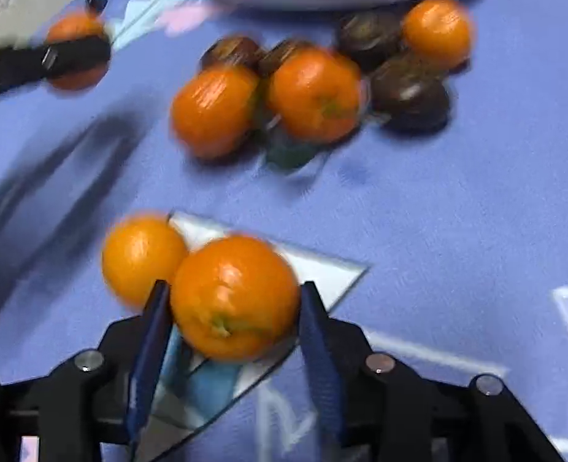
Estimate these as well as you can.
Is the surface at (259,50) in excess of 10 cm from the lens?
yep
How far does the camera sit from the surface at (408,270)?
around 13.1 cm
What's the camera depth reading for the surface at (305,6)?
around 20.6 cm
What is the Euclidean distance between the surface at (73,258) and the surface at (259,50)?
around 15.1 cm
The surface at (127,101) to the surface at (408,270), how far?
around 20.9 cm
